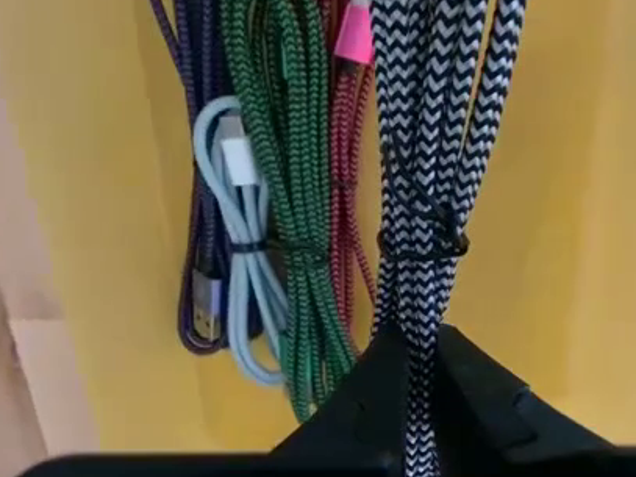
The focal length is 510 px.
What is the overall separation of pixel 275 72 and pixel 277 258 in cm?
6.8

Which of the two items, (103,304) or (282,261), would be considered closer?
(282,261)

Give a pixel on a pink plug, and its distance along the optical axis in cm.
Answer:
(350,36), 16.8 cm

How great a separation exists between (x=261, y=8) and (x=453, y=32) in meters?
0.100

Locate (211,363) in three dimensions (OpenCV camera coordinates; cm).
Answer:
(-4.6, 5.5, 22.8)

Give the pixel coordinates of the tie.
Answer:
(421, 243)

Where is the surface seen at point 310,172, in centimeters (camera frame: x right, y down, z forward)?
(-0.2, -2.2, 17.5)

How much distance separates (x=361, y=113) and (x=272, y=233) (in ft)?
0.181

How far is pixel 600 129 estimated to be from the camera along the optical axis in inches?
7.21

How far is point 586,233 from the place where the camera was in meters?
0.196

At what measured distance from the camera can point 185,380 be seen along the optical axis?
0.231m

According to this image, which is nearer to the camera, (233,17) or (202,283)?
(233,17)

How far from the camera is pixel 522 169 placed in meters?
0.190

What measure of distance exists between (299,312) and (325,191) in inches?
1.77

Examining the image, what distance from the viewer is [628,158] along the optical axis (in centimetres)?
18.5

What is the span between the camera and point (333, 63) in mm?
176

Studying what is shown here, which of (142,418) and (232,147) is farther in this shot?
(142,418)

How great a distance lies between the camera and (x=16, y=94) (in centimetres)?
19.8

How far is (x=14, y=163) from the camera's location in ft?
0.676
